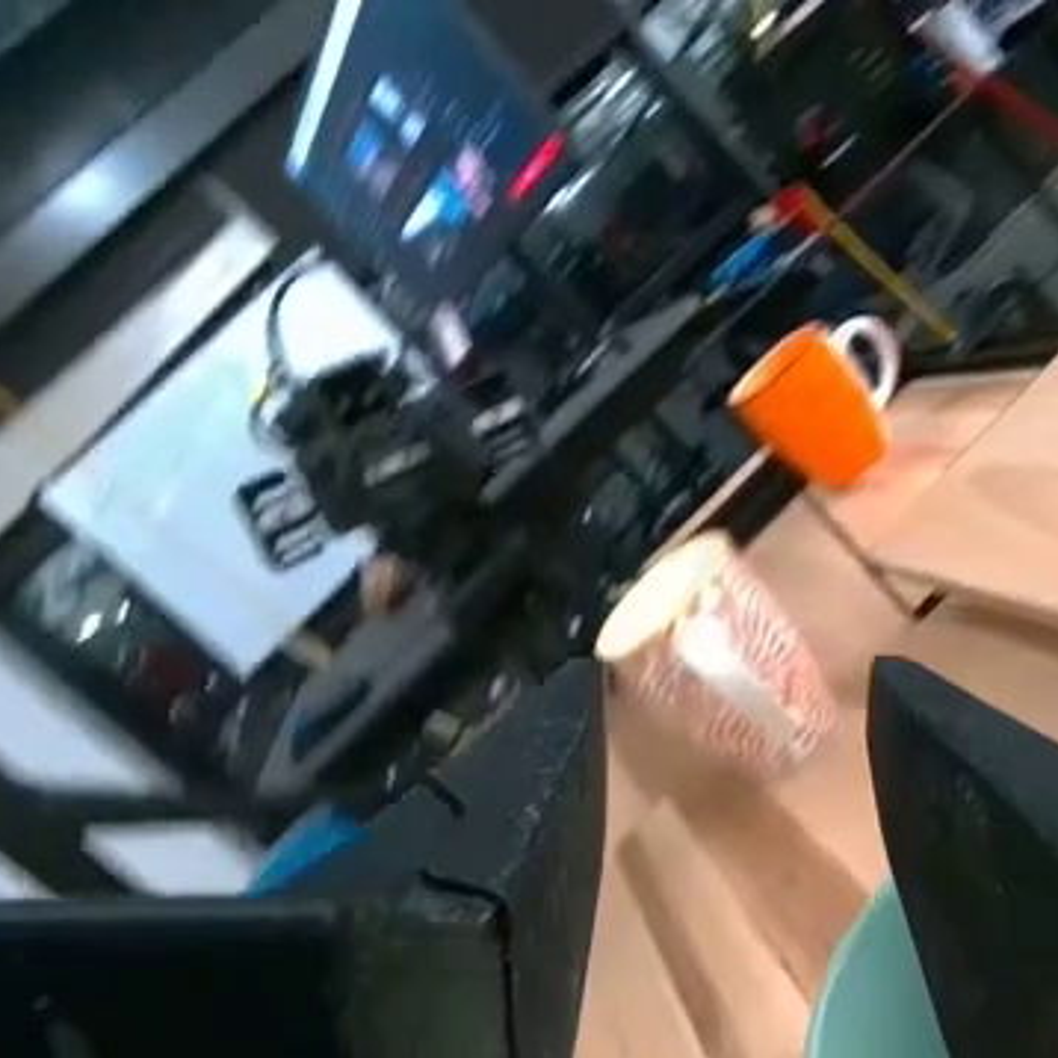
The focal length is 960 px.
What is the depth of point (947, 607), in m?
0.49
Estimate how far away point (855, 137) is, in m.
2.44
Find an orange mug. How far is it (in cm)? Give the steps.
Location: (805, 397)
Opposite edges: (776, 453), (893, 336)
Apparent size = √((893 - 776)² + (453 - 336)²) = 165 px
True size ≈ 12.8 cm
Distance = focal length × true size / apparent size = 960 × 12.8 / 165 = 74.5 cm
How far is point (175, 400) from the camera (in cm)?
330.3
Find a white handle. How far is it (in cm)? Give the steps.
Location: (864, 326)
Opposite edges: (849, 321), (897, 385)
Apparent size = √((897 - 849)² + (385 - 321)²) = 80 px
True size ≈ 6.1 cm
Distance = focal length × true size / apparent size = 960 × 6.1 / 80 = 73.2 cm
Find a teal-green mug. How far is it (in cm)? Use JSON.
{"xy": [870, 1021], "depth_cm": 22.6}
